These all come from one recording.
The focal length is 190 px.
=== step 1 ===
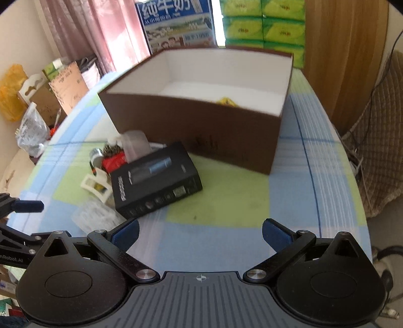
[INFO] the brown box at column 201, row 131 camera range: 276 mm
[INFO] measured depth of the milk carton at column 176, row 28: 458 mm
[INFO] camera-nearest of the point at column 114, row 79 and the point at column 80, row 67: the point at column 114, row 79
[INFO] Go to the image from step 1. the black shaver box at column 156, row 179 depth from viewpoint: 260 mm
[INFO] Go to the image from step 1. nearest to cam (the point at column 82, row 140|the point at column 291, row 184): the point at column 291, row 184
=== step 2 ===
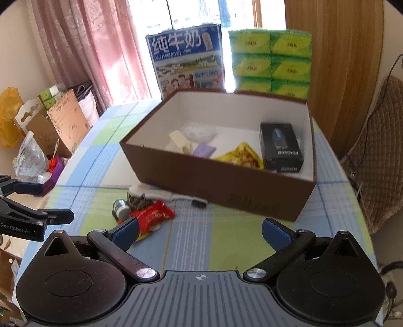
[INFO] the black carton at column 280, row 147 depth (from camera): 368 mm
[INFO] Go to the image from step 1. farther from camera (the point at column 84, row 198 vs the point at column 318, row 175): the point at column 84, row 198
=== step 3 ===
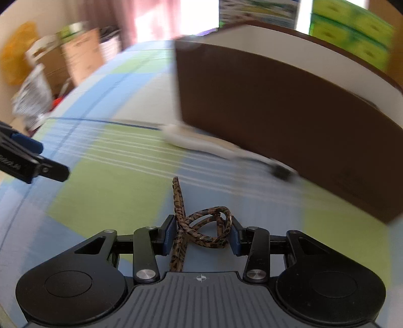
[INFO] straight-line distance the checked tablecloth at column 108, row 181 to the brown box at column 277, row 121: 201 mm
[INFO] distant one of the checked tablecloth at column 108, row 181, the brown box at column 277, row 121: the checked tablecloth
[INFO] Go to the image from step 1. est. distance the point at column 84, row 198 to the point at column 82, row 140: 208 mm
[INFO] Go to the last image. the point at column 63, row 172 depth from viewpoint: 163 mm
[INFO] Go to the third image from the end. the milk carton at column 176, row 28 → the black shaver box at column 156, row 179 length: 507 mm
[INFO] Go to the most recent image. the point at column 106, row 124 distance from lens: 273 mm
